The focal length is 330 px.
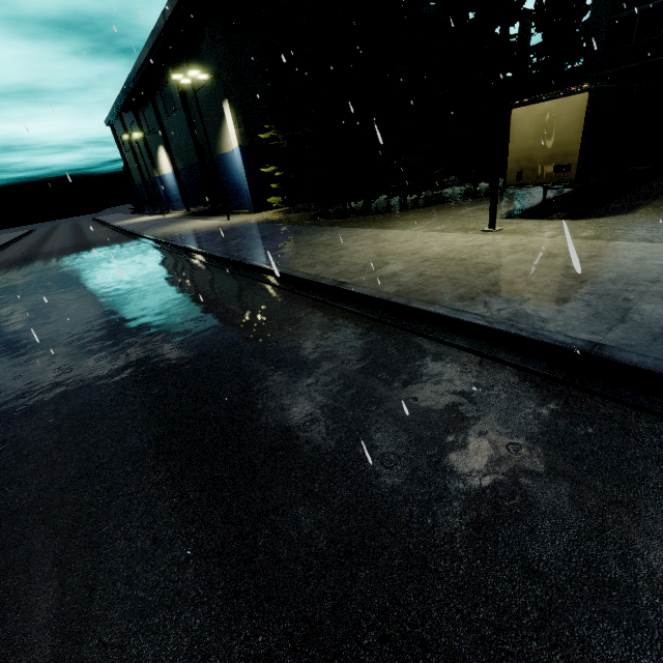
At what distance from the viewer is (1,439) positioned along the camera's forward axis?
4.71 metres

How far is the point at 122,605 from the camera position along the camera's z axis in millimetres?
2539

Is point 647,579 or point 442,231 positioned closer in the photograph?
point 647,579

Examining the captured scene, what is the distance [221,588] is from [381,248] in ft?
30.8

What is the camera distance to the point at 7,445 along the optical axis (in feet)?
15.0

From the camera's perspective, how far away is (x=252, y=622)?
2.32 metres

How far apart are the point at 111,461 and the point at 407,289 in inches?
222

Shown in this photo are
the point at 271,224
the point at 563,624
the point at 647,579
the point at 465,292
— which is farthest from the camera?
the point at 271,224

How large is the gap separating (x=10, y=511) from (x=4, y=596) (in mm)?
1100

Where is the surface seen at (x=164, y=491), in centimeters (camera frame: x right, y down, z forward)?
(-174, 167, 346)

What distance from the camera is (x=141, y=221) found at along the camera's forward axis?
134 feet

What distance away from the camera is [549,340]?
4371 mm

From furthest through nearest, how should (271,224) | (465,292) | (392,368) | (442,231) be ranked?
(271,224)
(442,231)
(465,292)
(392,368)

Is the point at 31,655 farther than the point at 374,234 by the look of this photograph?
No

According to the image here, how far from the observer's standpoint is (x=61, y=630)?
2451 millimetres

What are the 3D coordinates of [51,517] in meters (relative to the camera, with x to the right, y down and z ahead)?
(-2.85, 1.89, 3.38)

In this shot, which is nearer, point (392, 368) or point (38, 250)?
point (392, 368)

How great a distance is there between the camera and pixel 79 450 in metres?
4.25

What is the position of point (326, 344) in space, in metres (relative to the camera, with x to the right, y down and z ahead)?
(-0.08, 0.23, 5.80)

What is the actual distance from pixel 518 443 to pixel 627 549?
1074mm

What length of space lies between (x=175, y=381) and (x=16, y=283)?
16985 millimetres

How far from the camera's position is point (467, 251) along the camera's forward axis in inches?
341

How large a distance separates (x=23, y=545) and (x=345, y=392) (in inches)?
142
